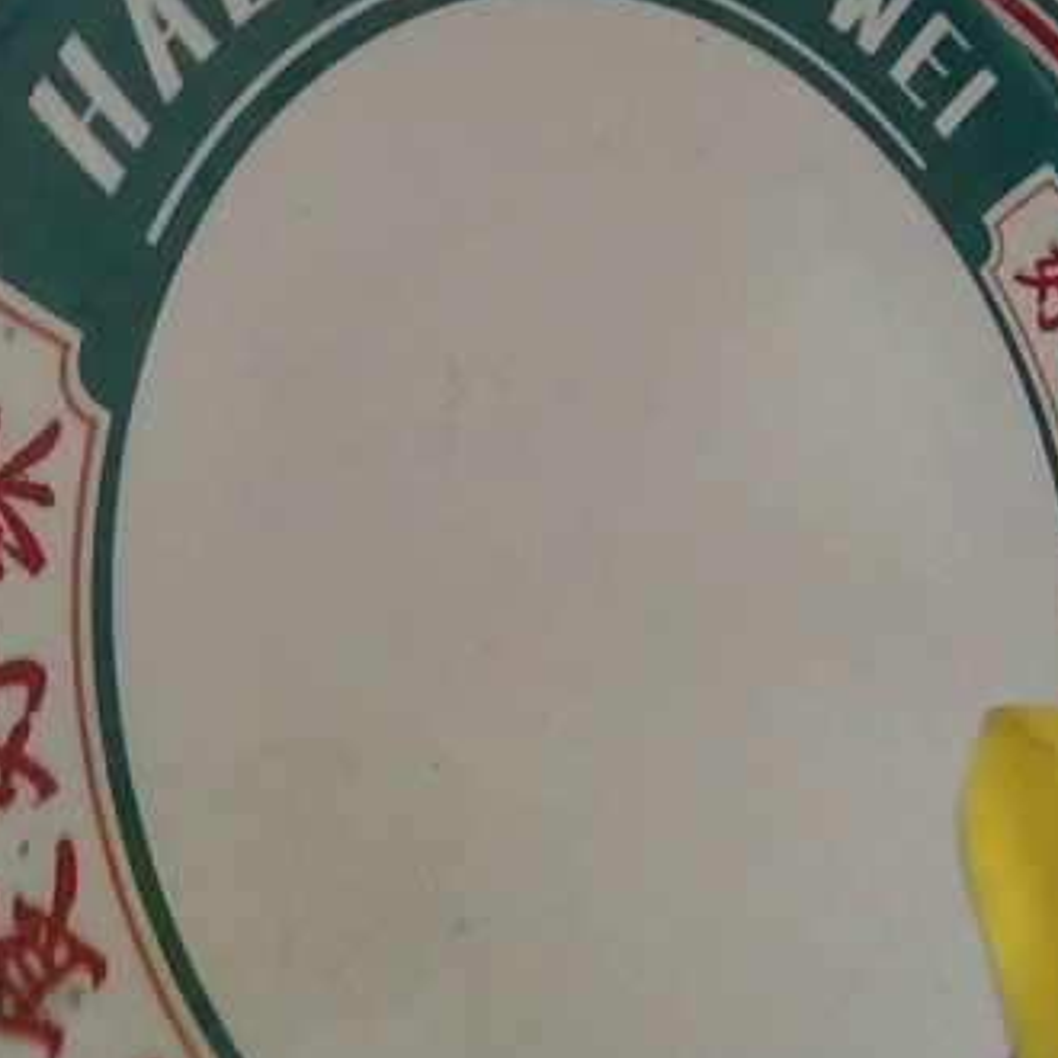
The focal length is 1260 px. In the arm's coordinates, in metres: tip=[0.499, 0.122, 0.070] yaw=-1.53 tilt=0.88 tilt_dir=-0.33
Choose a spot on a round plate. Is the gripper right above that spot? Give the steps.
Round plate: pixel (428, 556)
Where the gripper would land: (295, 755)
Gap right in the image: about 0.016 m
Gap up in the image: about 0.022 m
Image right, in the arm's axes = (cos(yaw), sin(yaw)) = (cos(-1.53), sin(-1.53)) = (0.041, -0.999)
Image up, in the arm's axes = (-sin(yaw), cos(yaw)) = (0.999, 0.041)
Move = gap right * image right + gap up * image up = 0.016 * (0.041, -0.999) + 0.022 * (0.999, 0.041) = (0.023, -0.015) m
New position = tip + move = (0.499, 0.122) + (0.023, -0.015) = (0.522, 0.107) m
Length of the move = sqrt(0.023^2 + (-0.015)^2) = 0.027 m
Lined up (within 0.02 m)? 0.027 >= 0.02, so no
